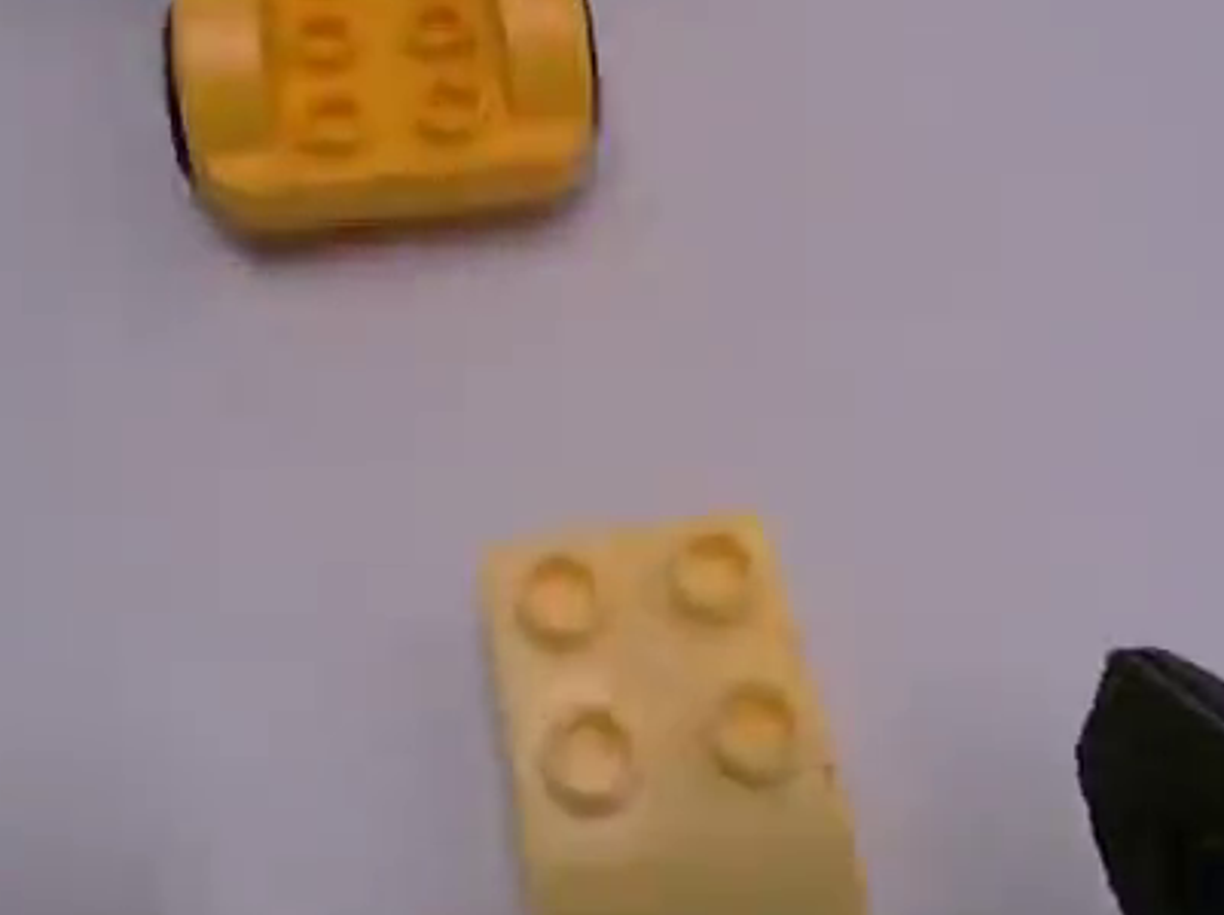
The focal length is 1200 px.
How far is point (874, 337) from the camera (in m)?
0.169
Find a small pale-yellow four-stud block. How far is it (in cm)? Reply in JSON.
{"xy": [697, 882], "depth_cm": 11.0}
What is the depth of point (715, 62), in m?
0.201
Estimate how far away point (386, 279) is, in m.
0.175
